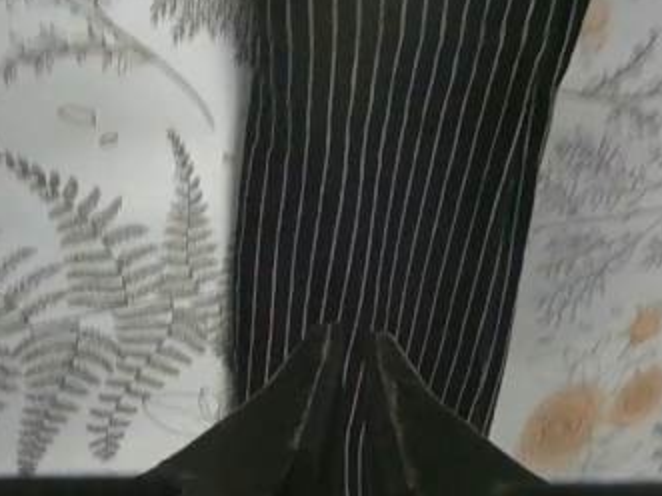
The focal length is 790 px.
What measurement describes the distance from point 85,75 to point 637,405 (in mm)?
261

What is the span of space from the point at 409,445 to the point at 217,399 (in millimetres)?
157

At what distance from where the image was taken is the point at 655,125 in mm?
267

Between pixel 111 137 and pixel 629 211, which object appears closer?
pixel 111 137

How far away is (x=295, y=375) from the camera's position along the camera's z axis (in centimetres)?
11.5

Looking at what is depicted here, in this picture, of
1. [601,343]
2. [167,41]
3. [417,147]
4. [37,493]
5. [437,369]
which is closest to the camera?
[37,493]

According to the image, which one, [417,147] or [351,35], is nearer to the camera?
[351,35]

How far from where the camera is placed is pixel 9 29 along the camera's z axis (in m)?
0.17

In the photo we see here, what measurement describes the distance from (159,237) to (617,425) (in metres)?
0.22

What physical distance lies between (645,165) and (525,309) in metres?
0.07

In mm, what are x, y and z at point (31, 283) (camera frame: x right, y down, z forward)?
(-76, 9, 200)

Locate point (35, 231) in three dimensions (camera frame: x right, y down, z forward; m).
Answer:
(-0.073, -0.004, 0.195)

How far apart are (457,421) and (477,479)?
0.78 inches

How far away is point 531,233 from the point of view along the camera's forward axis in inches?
10.37

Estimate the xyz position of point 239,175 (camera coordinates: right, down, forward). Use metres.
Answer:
(-0.024, -0.019, 0.211)

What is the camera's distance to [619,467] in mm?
345

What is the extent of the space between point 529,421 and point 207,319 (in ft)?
0.48

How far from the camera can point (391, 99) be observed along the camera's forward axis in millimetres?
207

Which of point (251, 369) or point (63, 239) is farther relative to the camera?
point (251, 369)

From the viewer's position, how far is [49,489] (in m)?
0.03

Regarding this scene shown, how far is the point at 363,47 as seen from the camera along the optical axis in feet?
0.65

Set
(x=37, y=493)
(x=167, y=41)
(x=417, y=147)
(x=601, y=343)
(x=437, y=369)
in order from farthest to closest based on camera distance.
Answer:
(x=601, y=343), (x=437, y=369), (x=417, y=147), (x=167, y=41), (x=37, y=493)

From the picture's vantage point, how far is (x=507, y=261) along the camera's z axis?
0.827 feet
